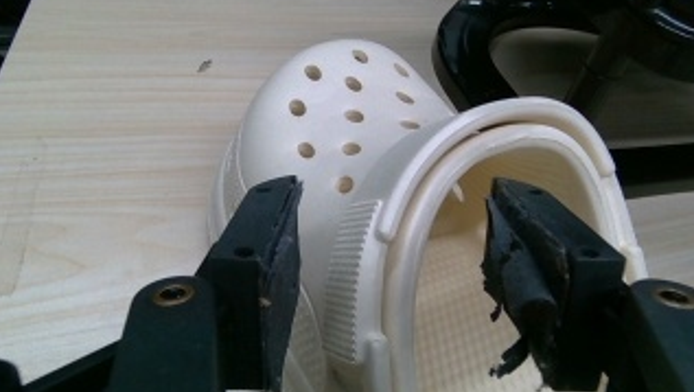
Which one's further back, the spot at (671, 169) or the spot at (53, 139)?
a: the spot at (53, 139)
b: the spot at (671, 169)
b
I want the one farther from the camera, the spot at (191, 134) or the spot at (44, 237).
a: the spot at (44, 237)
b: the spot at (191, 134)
b
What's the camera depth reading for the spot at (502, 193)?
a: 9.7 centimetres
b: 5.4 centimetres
a
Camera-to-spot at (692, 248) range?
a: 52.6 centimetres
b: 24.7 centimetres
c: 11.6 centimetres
b
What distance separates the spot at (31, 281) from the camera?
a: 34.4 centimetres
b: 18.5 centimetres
b
